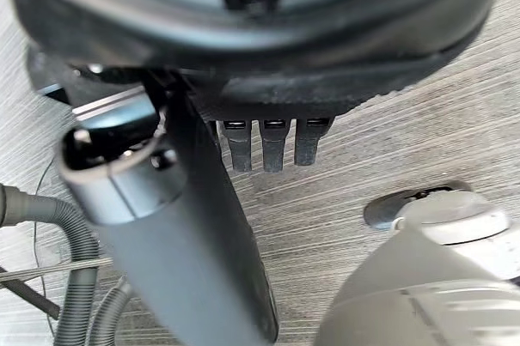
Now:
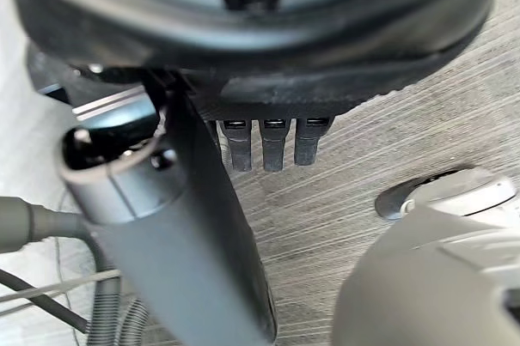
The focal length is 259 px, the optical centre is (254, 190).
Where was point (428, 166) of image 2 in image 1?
[419, 180]
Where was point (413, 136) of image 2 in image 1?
[408, 147]
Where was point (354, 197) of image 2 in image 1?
[344, 202]
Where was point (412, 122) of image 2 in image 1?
[408, 133]
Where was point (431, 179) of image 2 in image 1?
[422, 193]
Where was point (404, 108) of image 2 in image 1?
[401, 119]
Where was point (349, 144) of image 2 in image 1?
[344, 150]
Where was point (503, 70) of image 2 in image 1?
[502, 91]
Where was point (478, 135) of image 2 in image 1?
[471, 153]
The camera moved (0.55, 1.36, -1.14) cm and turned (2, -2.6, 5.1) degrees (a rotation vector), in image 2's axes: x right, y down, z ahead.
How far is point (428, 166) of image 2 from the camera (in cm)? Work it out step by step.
Match in image 1: (419, 180)
Lens distortion: small
Without the rotation = (419, 180) rotated by (-2, 2.6, -5.1) degrees = (434, 173)
Disparity in y = 173 - 166 = 7 px, too small to triangulate
Depth by eye ≈ 52.3 cm
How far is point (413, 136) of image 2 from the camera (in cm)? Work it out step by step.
Match in image 1: (408, 147)
Lens distortion: small
Without the rotation = (408, 147) rotated by (-2, 2.6, -5.1) degrees = (419, 141)
Disparity in x = 419 - 413 = 6 px, too small to triangulate
Depth by eye ≈ 53.5 cm
